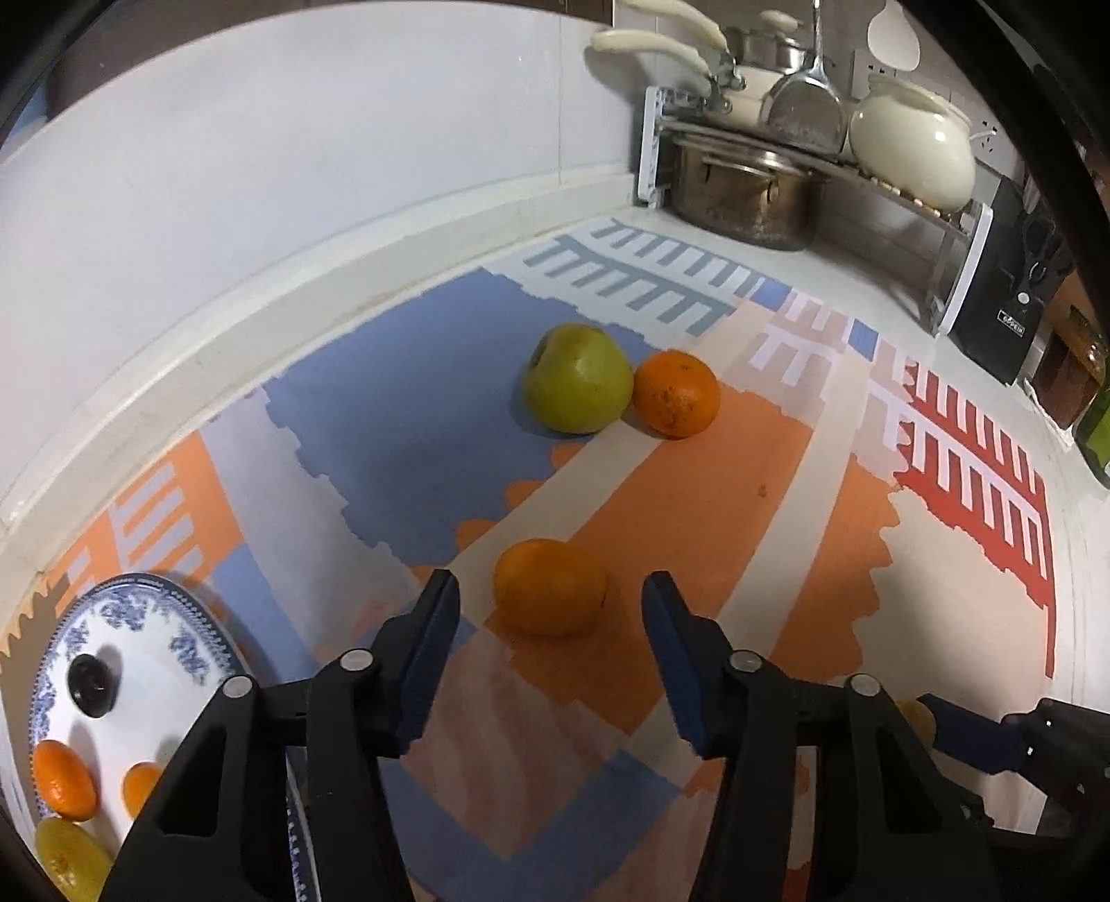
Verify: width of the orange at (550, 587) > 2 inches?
No

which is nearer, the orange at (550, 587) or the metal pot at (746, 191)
The orange

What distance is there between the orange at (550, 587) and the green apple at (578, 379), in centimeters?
8.3 centimeters

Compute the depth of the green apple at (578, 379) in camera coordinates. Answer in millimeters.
164 millimeters

